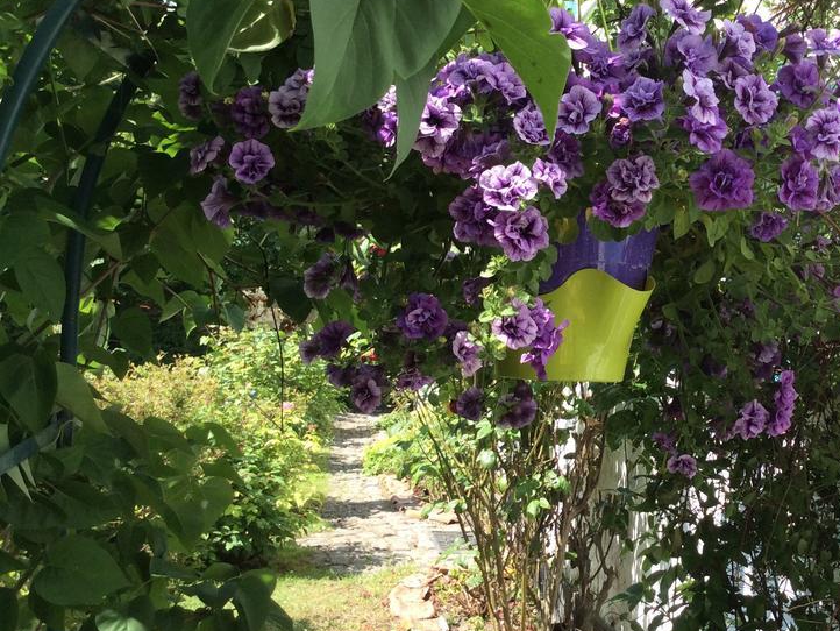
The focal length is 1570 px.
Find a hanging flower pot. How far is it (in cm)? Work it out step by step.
Location: (595, 305)
Edges: (562, 380), (640, 231)
Span in the image = sqrt((640 - 562)^2 + (380 - 231)^2) = 168 px
True span: about 22.0 cm
Distance = focal length * true span / span in the image = 1570 * 22.0 / 168 = 205.6 cm
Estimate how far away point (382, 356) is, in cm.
217.7
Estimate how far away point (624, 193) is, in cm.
188.7
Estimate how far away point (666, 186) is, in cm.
195.2
